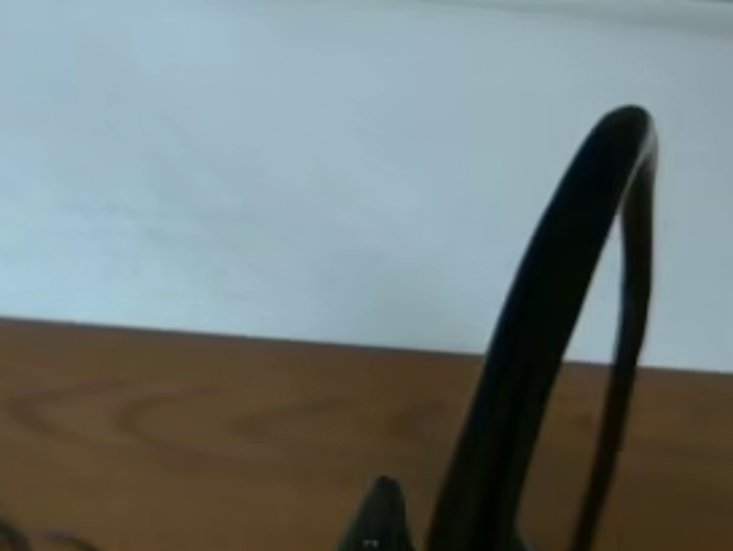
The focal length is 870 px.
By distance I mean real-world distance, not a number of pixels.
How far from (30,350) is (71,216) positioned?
0.145 metres

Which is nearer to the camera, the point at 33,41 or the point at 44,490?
the point at 33,41

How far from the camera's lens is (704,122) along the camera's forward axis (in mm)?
650

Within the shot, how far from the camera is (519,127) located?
2.182 feet

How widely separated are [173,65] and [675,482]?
21.15 inches

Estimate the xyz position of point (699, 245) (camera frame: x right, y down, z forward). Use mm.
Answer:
(284, -25, 727)

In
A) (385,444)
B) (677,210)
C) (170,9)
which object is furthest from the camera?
(385,444)

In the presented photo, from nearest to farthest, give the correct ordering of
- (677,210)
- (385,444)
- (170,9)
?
(170,9)
(677,210)
(385,444)

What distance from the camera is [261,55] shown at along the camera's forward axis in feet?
2.113

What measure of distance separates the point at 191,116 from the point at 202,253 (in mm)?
139

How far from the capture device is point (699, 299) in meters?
0.769

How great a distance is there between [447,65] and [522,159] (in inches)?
3.99

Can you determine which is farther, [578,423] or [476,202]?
[578,423]

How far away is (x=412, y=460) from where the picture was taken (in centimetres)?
75.0

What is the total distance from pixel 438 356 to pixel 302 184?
23.2cm

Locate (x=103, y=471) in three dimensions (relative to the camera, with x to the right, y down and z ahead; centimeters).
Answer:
(-21.3, 15.9, 72.6)

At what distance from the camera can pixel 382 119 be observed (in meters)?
0.671

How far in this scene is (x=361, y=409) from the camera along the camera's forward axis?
78.7 cm

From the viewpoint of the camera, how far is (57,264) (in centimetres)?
79.5

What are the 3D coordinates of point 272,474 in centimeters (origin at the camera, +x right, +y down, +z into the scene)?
(-7.6, 16.4, 73.1)

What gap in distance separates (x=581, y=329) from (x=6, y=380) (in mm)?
520

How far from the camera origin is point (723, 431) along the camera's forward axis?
2.576ft

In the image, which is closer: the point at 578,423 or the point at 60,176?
the point at 60,176
